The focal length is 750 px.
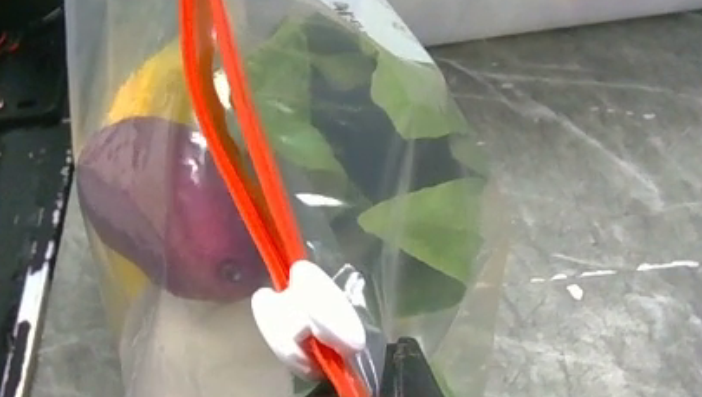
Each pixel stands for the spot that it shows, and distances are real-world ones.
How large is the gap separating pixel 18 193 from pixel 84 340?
10.8 centimetres

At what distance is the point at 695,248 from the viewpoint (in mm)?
358

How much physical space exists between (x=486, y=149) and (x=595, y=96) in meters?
0.077

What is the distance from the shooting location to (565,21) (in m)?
0.455

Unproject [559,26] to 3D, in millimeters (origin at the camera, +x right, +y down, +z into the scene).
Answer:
(128, -105, 461)

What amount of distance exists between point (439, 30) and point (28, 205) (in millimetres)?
248

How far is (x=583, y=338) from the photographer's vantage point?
333 millimetres

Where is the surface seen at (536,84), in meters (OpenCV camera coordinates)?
(0.110, -0.067, 0.441)

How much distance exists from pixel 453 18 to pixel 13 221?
265 mm

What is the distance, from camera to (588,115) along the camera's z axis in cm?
42.2

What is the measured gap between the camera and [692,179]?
0.386 metres

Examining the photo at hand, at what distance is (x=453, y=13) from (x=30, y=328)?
0.279m

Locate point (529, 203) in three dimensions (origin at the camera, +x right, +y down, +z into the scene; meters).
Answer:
(0.093, 0.003, 0.386)

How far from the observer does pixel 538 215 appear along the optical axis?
0.380 m

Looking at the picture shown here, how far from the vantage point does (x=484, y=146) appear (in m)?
0.413

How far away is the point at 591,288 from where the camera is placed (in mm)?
349

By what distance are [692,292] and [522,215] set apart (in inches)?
3.57

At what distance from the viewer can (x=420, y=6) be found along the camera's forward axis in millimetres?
428
